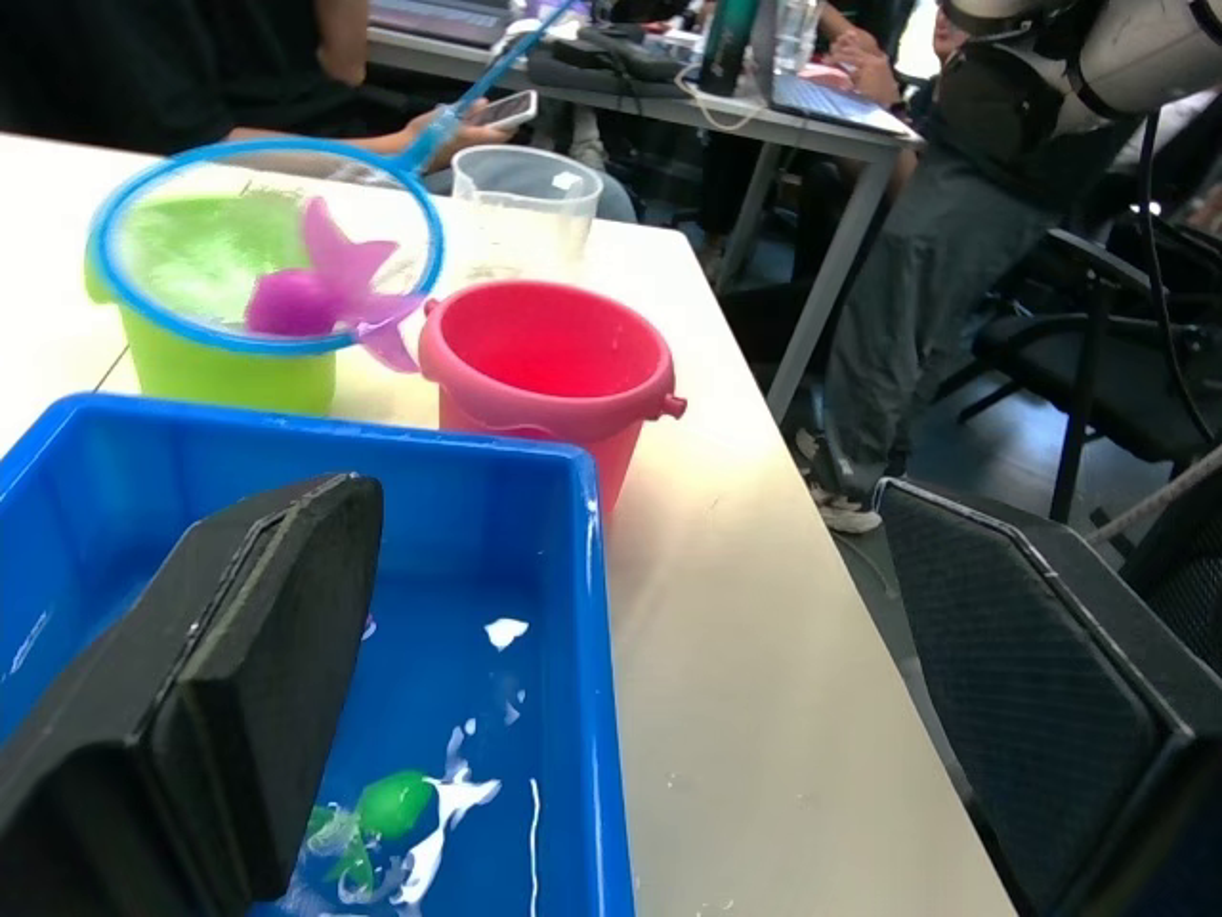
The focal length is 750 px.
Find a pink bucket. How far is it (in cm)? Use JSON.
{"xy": [537, 362], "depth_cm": 36.5}
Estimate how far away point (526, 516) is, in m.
0.280
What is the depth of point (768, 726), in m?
0.282
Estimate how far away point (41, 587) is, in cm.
23.2
